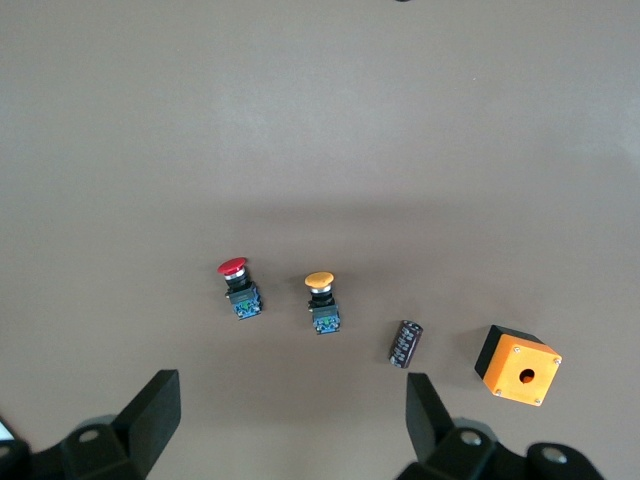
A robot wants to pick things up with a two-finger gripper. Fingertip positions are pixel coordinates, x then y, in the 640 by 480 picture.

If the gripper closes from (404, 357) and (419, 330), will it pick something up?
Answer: No

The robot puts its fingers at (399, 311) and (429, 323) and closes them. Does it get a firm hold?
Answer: No

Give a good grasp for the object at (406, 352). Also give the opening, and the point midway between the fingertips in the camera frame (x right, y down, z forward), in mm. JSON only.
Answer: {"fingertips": [[381, 335], [426, 345]], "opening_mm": 68, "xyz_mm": [118, 143, 557]}

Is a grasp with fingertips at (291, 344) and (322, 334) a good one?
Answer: No

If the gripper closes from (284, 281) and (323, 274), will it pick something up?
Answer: No

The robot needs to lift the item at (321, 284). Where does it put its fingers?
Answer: [[301, 303], [342, 297]]

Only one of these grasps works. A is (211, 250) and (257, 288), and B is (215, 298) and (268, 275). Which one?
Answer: B

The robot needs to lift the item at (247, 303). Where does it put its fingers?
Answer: [[221, 294], [262, 278]]

